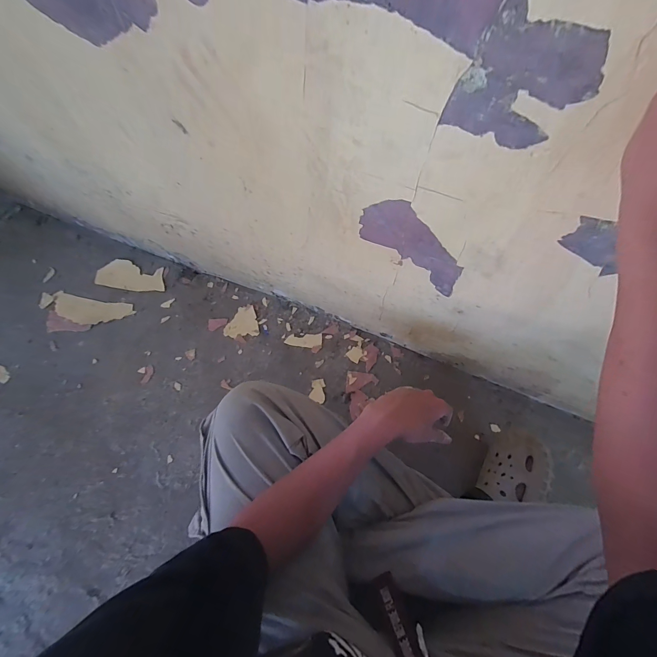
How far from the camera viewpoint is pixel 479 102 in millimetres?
262

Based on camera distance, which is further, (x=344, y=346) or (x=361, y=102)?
(x=344, y=346)

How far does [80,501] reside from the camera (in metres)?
0.641

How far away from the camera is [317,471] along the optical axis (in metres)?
0.420

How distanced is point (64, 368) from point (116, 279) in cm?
24.3

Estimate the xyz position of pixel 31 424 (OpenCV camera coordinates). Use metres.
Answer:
(-0.648, 0.211, 0.710)

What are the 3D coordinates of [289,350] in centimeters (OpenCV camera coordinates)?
(-9.0, 5.1, 74.9)

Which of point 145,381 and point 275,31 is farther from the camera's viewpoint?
point 145,381

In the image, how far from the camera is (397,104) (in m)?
0.286

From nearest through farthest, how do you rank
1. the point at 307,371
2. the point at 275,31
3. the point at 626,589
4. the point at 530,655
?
the point at 626,589, the point at 275,31, the point at 530,655, the point at 307,371

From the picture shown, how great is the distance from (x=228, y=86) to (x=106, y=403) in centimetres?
69.3

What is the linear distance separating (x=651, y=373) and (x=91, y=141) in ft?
2.532

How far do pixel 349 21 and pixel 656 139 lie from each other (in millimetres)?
222

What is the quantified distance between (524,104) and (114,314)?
885mm

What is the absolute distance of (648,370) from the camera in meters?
0.227

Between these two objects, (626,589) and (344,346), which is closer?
(626,589)

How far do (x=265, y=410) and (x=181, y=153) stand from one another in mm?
391

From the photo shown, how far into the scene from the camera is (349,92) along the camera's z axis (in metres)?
0.296

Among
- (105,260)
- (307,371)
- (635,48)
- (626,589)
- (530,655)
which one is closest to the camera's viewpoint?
(635,48)

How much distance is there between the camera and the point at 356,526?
50.6 cm

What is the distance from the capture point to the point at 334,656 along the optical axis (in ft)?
1.074

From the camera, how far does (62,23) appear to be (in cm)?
35.5

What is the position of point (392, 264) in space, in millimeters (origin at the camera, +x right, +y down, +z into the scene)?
(97, -97, 490)
